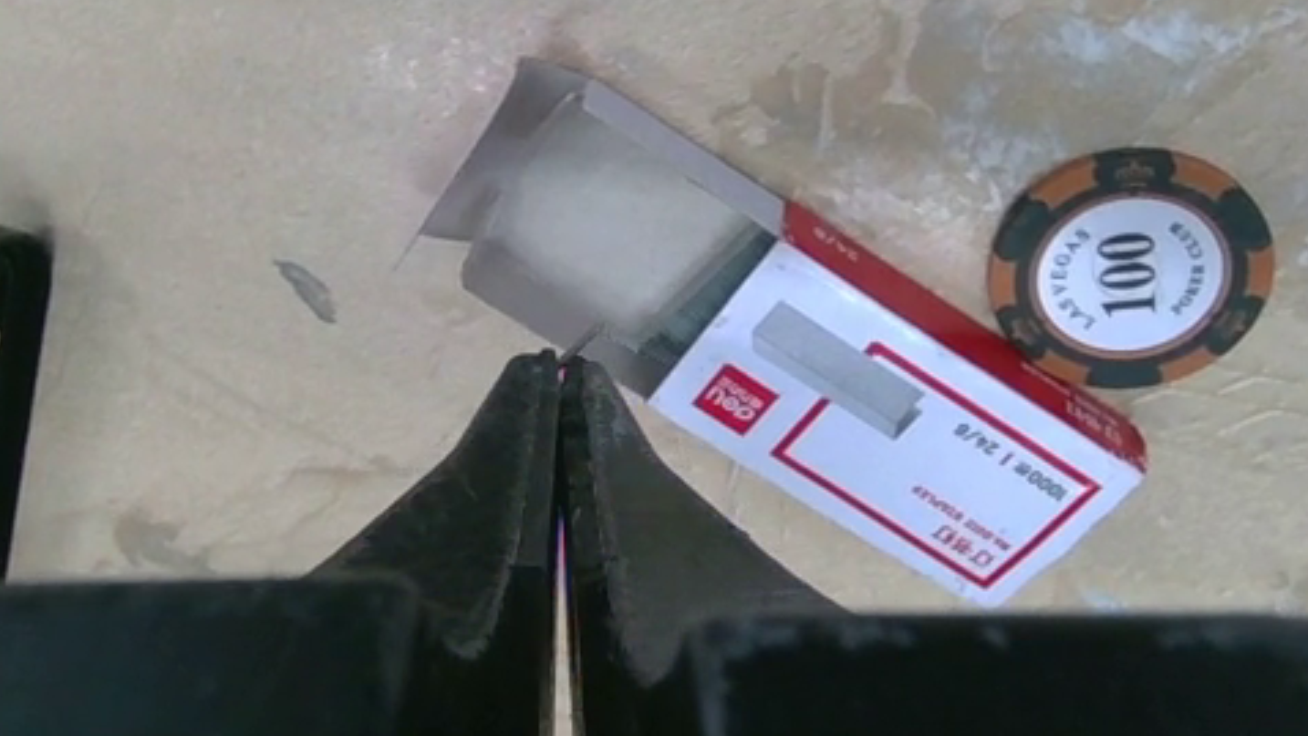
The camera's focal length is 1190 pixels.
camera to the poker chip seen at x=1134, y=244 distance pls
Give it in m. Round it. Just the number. 0.17
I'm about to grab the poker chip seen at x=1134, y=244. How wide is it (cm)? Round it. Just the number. 4
